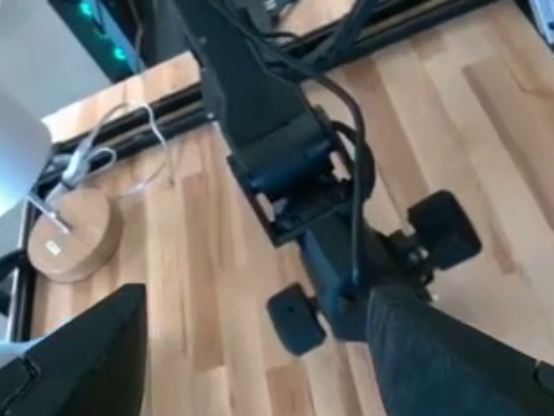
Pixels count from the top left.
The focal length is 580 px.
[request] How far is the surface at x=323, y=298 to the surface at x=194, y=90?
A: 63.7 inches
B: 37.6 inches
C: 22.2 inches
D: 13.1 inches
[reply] C: 22.2 inches
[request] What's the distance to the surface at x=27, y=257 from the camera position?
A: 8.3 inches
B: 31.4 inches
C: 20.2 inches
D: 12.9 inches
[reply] B: 31.4 inches
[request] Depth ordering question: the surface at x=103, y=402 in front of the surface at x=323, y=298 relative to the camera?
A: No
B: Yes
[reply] B: Yes
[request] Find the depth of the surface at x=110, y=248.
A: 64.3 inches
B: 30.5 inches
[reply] B: 30.5 inches
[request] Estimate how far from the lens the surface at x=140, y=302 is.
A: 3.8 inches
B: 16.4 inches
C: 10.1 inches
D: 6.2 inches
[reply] A: 3.8 inches
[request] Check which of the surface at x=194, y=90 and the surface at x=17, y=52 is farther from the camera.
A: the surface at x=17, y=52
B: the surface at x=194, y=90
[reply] A: the surface at x=17, y=52
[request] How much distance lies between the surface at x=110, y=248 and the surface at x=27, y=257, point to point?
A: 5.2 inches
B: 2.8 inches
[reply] A: 5.2 inches
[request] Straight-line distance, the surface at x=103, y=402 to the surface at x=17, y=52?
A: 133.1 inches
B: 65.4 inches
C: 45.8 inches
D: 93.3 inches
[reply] A: 133.1 inches
